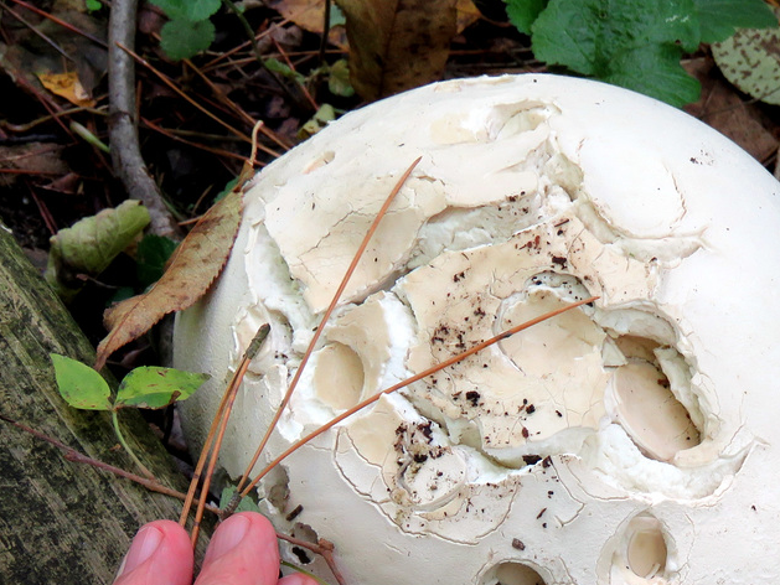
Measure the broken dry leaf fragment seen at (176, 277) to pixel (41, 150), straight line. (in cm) About 20.6 centimetres.
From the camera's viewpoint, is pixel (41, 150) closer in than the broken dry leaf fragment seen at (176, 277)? No.
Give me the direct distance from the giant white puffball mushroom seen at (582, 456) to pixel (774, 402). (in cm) About 6.0 centimetres.
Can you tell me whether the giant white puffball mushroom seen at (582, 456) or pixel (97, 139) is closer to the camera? The giant white puffball mushroom seen at (582, 456).
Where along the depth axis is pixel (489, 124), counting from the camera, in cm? About 40.0 centimetres.
